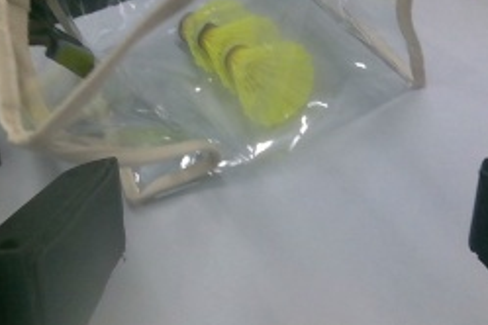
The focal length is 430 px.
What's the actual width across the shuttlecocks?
6 centimetres.
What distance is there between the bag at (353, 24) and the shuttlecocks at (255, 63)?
14 centimetres.
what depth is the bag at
40 centimetres.
